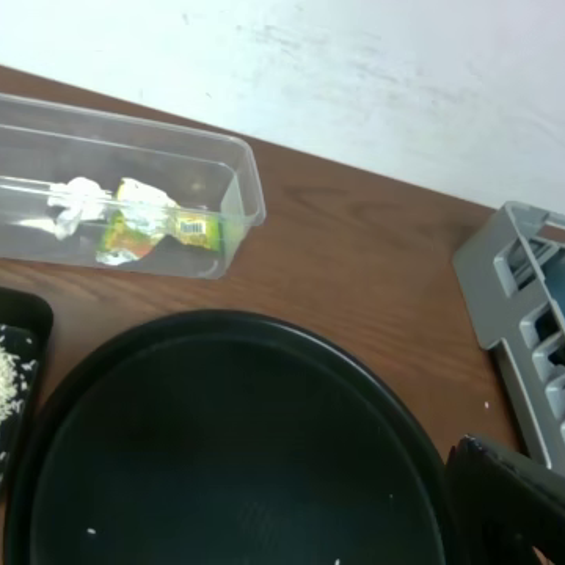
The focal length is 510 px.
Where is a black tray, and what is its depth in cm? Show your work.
Position in the image: (228, 449)
Endpoints: (33, 437), (426, 437)
Size in pixels = 426 - 33 = 393 px
True size ≈ 34.3 cm
Distance = focal length × true size / size in pixels = 510 × 34.3 / 393 = 44.5 cm
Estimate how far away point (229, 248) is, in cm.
50.2
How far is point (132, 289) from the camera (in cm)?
50.5
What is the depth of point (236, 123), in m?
0.716
